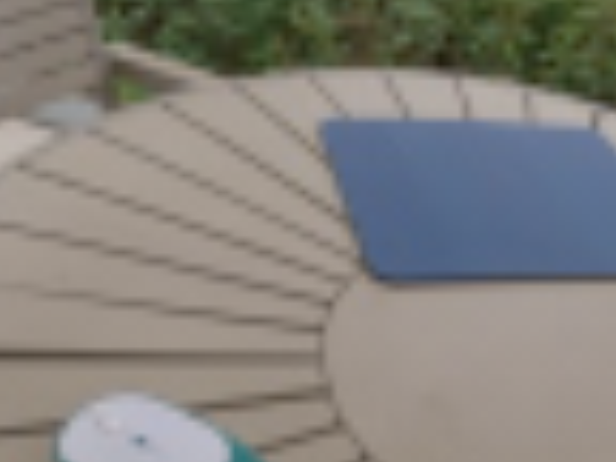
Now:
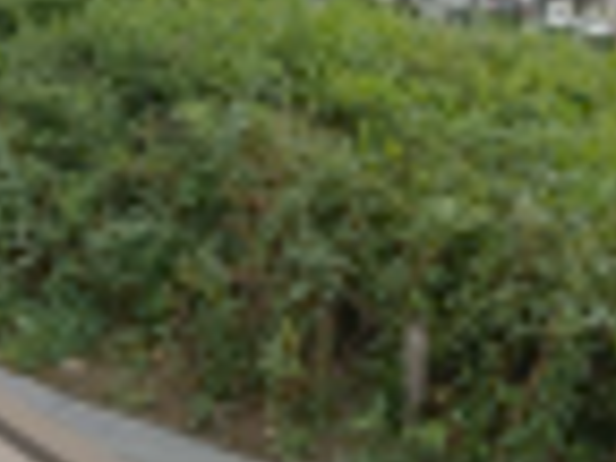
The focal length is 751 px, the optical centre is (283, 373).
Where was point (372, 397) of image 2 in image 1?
hidden
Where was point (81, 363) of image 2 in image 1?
hidden
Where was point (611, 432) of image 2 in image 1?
out of view
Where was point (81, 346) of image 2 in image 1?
hidden
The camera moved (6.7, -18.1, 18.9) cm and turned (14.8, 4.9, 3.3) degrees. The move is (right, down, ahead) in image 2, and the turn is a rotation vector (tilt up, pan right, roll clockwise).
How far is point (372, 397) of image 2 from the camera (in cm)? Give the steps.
Same point in image 1: hidden, so can't triangulate
Depth by eye ≈ 173.4 cm
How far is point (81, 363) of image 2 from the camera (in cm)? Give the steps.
Same point in image 1: hidden, so can't triangulate
Depth by eye ≈ 211.1 cm
